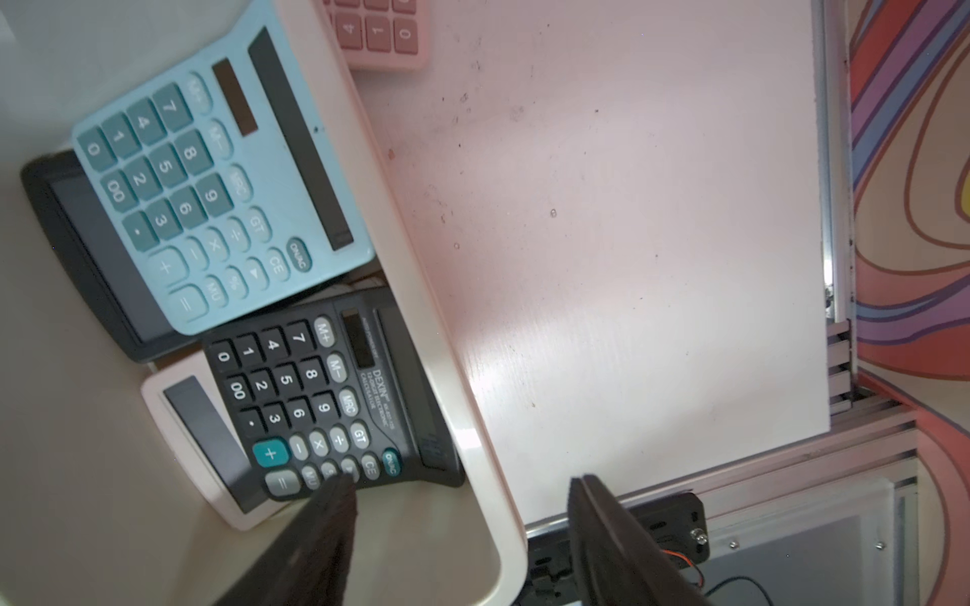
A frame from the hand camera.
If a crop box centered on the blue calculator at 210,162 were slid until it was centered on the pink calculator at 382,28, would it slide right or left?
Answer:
Right
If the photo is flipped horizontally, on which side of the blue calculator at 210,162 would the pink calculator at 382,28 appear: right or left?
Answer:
Left
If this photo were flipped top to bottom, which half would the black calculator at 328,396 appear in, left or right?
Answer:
Left
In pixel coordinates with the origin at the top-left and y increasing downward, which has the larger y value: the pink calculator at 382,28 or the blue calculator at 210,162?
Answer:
The blue calculator
